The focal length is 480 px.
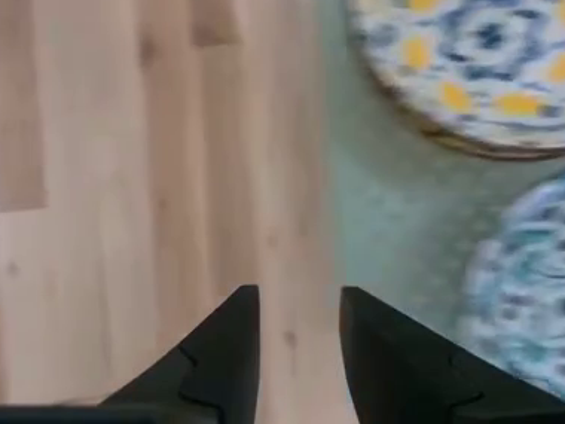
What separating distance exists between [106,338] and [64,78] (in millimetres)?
210

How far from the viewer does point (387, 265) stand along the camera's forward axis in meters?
0.361

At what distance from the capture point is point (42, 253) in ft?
1.237

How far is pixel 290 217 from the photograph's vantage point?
36.7 centimetres

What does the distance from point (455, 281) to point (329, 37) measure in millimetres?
203

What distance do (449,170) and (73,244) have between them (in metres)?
0.293

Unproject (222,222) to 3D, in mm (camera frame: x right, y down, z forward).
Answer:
(-47, 8, 370)

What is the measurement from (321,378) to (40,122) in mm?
299

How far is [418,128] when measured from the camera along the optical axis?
0.363 meters

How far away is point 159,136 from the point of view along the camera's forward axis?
14.78 inches

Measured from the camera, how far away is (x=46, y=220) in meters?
0.378

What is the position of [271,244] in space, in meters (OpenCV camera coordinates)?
(-0.009, 0.025, 0.367)

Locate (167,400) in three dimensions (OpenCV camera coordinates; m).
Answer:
(-0.014, 0.023, 0.058)

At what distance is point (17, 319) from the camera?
376 mm

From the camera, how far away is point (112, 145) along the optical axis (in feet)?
1.238

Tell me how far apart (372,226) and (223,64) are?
168 mm

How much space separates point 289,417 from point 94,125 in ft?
0.892

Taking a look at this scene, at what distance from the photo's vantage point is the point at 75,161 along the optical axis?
37.8 centimetres
